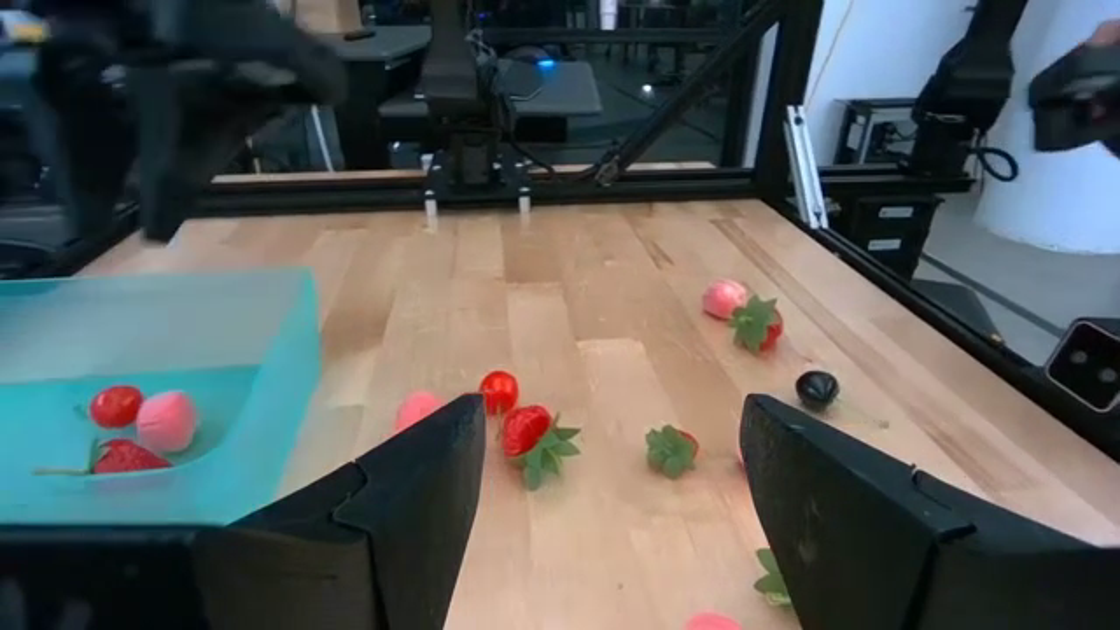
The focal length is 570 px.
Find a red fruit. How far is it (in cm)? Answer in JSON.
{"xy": [114, 408], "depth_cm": 31.1}
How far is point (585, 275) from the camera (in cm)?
51.4
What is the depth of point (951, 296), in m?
2.30
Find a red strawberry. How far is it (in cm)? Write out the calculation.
Location: (756, 321)
Opposite edges: (751, 300), (763, 351)
Span in the image = sqrt((763 - 751)**2 + (351 - 300)**2) = 52 px
Real span ~ 3.7 cm
Depth = focal length * real span / span in the image = 570 * 3.7 / 52 = 40.6 cm
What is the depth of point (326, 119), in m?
0.91
